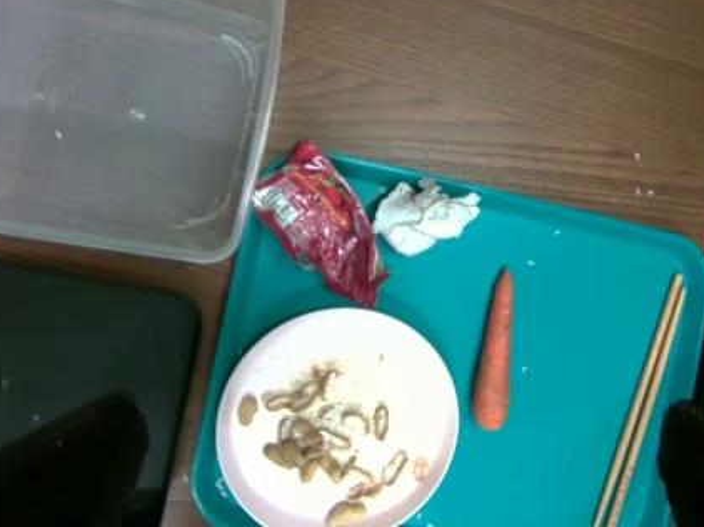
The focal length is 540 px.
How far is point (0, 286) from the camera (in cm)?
38.4
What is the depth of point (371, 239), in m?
0.418
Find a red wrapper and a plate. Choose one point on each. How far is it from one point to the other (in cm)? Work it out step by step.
Red wrapper: at (307, 207), depth ≈ 40.7 cm
Plate: at (352, 341), depth ≈ 42.8 cm
Difference across the image ≈ 10.9 cm
Depth difference = 42.8 - 40.7 = 2.1 cm
Total distance = sqrt(difference across the image^2 + depth difference^2) = sqrt(10.9^2 + 2.1^2) = 11.1 cm
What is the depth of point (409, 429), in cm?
43.9
